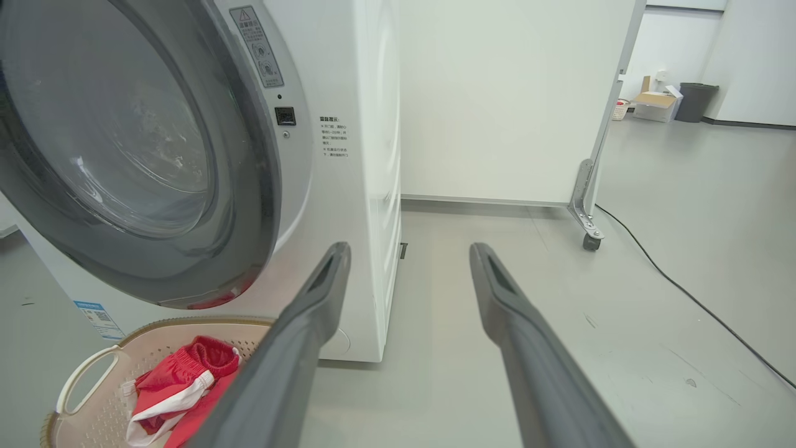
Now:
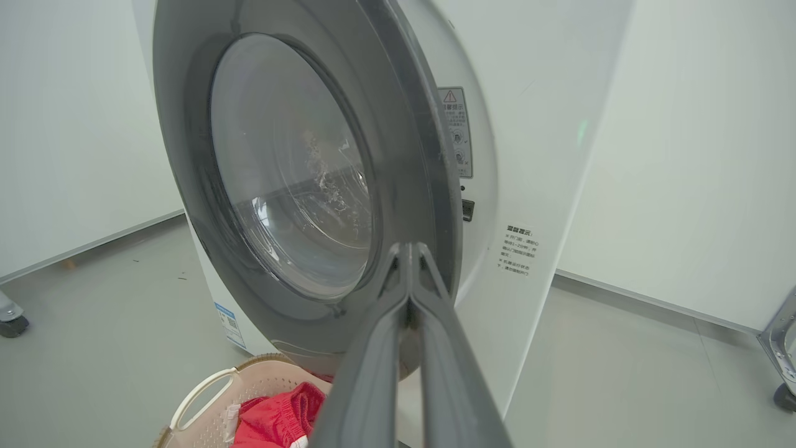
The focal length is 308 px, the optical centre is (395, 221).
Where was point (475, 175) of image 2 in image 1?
[285, 81]
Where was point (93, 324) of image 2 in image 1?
out of view
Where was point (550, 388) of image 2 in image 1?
[428, 283]
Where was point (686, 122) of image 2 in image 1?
[481, 49]
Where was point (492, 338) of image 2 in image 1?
[342, 222]
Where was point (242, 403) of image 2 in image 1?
[137, 378]
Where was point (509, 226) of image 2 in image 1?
[320, 117]
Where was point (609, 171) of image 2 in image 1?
[438, 101]
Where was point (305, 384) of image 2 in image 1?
[199, 337]
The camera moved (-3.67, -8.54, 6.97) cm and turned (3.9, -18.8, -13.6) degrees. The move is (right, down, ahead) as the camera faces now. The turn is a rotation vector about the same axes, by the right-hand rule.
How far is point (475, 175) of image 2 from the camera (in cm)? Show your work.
Match in image 1: (285, 81)
Lens distortion: small
Corrected for the turn = (285, 81) rotated by (-3.9, 18.8, 13.6) degrees = (422, 102)
Parallax in y = 102 - 175 = -73 px
Pixels from centre = 102 - 221 = -119 px
Depth = (focal length · move down - pixels from centre · move ahead) / parallax = (308 · (-8.54) - (-119) · 6.97) / (-73) = (-2630.32 - (-829.43)) / (-73) = -1800.89 / (-73) = 24.7 cm
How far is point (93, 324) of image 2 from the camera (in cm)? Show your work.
Match in image 1: out of view, so can't triangulate
Estimated depth ≈ 65.2 cm
